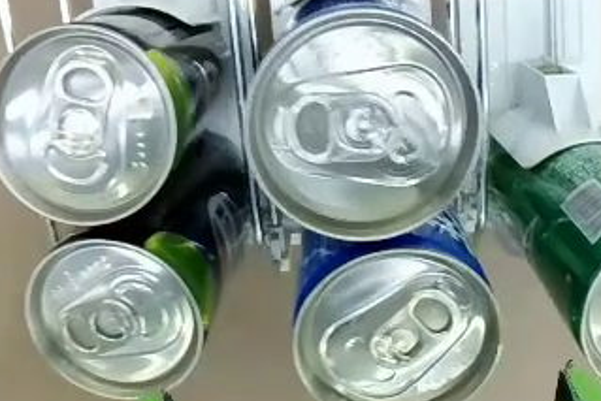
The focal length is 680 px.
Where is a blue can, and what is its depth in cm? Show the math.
Pixel: (398, 315)
Edges: (294, 339), (499, 308)
Span in the image = sqrt((499 - 294)^2 + (339 - 308)^2) = 207 px
Real span ≈ 5.0 cm
Depth = focal length * real span / span in the image = 680 * 5.0 / 207 = 16.4 cm
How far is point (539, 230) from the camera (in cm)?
20.1
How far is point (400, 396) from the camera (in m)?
0.169
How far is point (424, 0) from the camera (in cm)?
26.2
